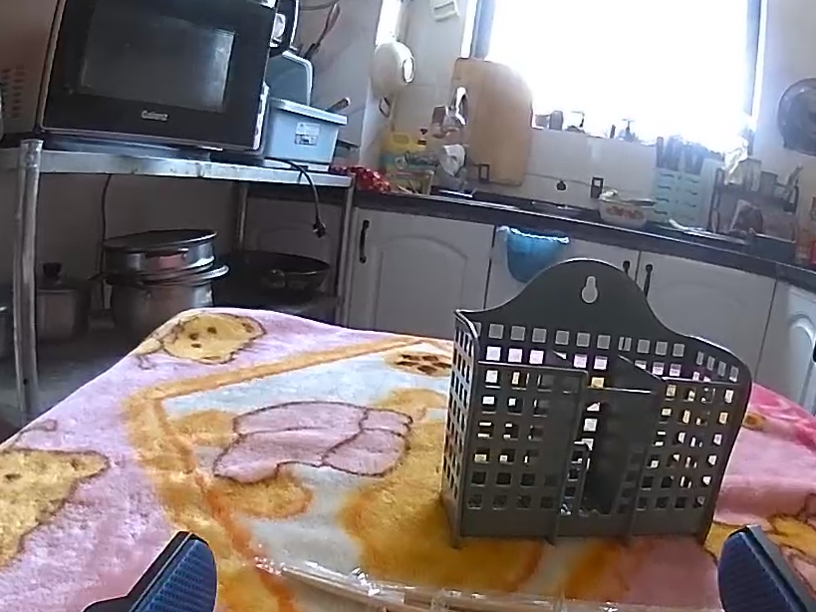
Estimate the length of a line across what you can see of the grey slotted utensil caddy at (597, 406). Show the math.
Real size: about 17.6 cm
Edges: (597, 261), (597, 535)
Size in the image = 535 - 261 = 274 px
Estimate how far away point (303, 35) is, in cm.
180.8
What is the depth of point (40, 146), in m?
0.61
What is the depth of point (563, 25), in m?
2.11
